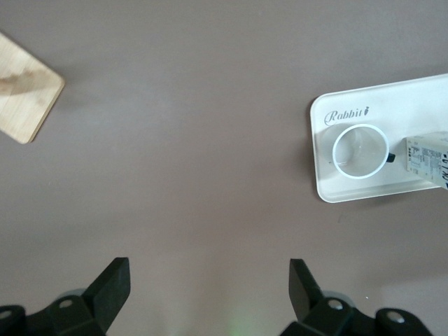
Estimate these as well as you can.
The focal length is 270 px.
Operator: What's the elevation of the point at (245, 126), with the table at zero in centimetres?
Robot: 0.0 cm
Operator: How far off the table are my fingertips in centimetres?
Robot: 40.1 cm
